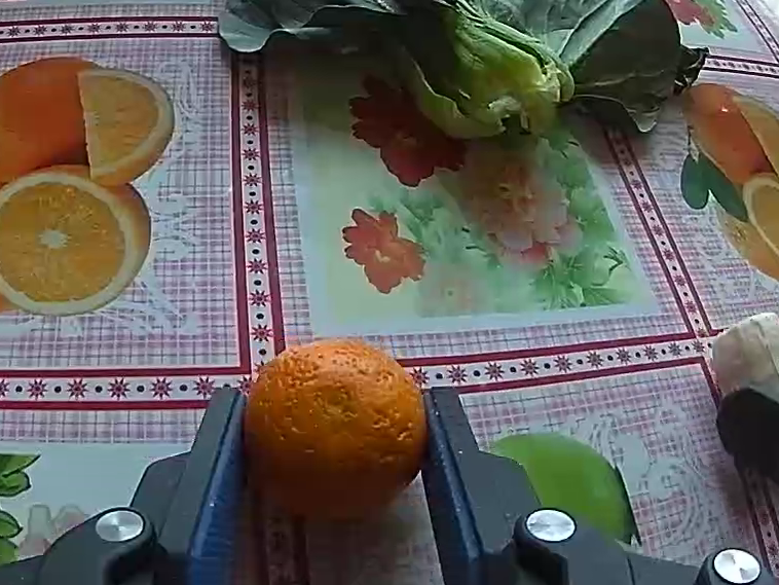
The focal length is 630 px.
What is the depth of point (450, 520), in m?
0.085
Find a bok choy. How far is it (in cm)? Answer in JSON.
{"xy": [473, 52], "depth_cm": 17.0}
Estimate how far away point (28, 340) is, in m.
0.133
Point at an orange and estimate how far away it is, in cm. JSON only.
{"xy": [336, 428], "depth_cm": 10.2}
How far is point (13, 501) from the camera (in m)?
0.111
